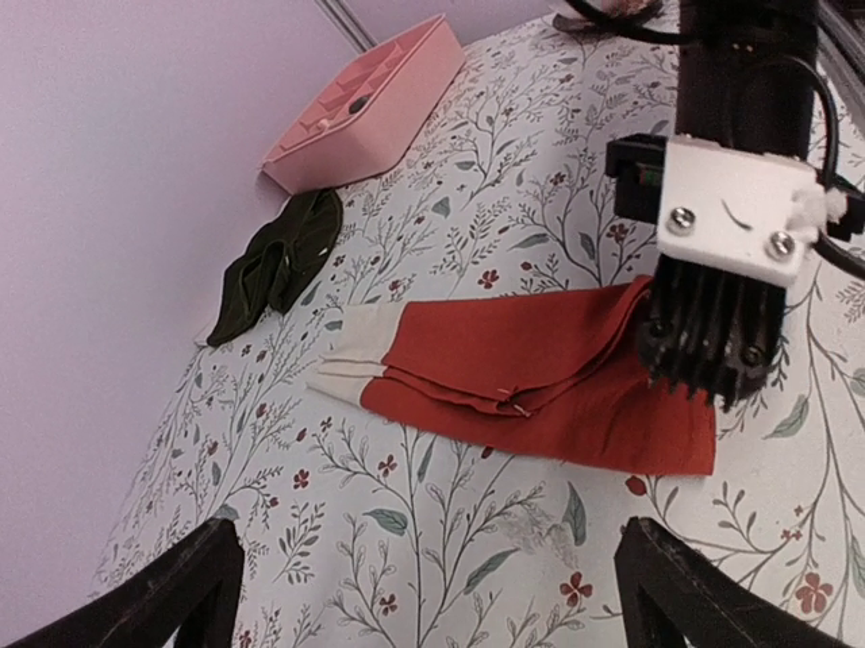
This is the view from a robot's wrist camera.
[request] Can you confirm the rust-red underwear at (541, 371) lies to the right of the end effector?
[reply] Yes
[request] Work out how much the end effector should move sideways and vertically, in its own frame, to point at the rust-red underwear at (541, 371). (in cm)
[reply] You'd move 5.9 centimeters to the right and 4.3 centimeters down.
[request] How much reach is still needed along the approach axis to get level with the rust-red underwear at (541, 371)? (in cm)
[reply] Looks like 14.3 centimeters.
